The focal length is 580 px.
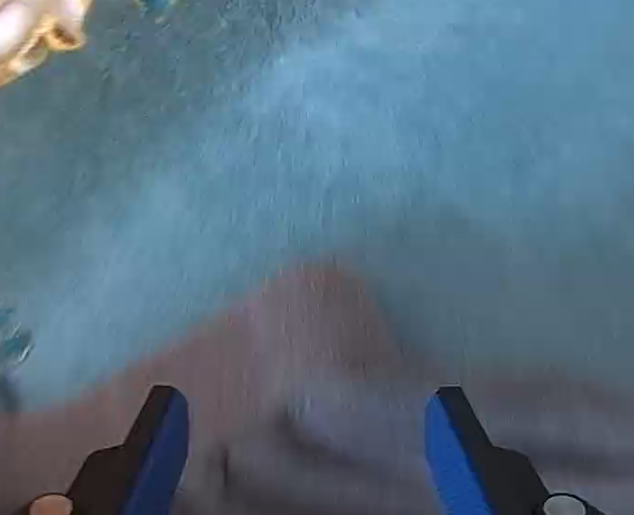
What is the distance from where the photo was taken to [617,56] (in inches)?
7.77

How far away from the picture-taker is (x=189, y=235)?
22.5 cm

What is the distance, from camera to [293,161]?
22.1cm

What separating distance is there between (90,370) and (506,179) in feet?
0.589

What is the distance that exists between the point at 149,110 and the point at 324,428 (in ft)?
0.507

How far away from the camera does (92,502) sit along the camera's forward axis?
0.076m

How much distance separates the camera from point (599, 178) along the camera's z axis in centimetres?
19.2

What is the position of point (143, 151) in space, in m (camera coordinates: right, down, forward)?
(-0.075, -0.045, 0.239)

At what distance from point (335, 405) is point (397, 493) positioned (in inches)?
1.47

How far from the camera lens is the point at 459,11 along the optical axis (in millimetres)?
217

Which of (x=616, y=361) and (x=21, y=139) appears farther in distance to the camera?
(x=21, y=139)

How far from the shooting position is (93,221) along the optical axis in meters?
0.237

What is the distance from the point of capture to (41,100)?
26.2 centimetres

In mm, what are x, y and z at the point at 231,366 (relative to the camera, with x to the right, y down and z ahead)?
(-31, 40, 205)

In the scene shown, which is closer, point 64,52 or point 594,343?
point 594,343

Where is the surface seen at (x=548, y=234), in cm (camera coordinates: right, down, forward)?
(8.2, -0.8, 19.3)

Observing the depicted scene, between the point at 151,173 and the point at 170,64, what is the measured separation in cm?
5.3

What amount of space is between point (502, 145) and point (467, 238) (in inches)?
1.50

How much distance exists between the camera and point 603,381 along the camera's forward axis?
17.8 centimetres

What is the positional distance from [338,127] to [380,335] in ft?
0.266

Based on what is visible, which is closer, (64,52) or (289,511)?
(289,511)
